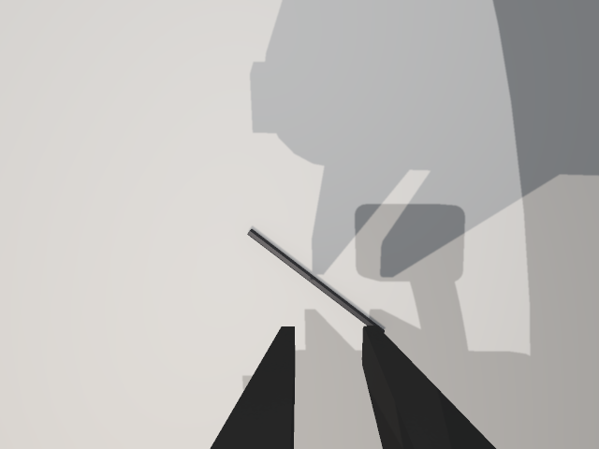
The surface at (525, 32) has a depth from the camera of fourteen centimetres.
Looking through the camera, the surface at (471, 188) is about sixteen centimetres away.
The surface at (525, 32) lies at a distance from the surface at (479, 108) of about three centimetres.
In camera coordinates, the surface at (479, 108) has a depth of fifteen centimetres.
